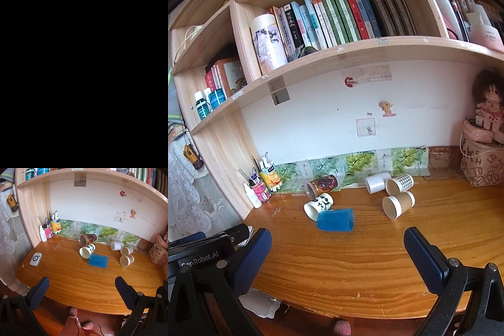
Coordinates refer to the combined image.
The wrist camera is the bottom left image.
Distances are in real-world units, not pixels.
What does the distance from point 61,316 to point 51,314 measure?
14.0 cm

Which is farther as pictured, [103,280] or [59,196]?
[59,196]

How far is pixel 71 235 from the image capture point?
63.7cm

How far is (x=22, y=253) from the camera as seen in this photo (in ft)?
1.599

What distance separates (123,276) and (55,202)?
2.363ft

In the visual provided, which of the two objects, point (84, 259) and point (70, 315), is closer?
point (84, 259)

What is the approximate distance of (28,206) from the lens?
0.336m

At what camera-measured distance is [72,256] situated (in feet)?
1.604

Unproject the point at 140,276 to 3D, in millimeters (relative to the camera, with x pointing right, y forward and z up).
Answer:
(375, 410, -160)

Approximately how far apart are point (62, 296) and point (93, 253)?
327 mm

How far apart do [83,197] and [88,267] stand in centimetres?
47.0

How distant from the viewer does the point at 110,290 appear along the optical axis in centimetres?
35.4

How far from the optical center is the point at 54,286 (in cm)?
34.6

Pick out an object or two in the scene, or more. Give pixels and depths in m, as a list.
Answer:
- dark red patterned cup (87, 239): 0.505 m
- checked cup (126, 250): 0.485 m
- white panda cup (87, 250): 0.449 m
- wooden desk (76, 284): 0.368 m
- plain white cup (116, 246): 0.515 m
- blue cup (98, 261): 0.418 m

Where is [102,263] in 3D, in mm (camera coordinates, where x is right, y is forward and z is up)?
(100, 415, -60)

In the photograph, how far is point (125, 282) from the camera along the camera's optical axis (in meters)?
0.086

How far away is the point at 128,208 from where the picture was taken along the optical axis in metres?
0.433

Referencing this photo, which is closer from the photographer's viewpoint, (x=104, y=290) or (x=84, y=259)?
(x=104, y=290)
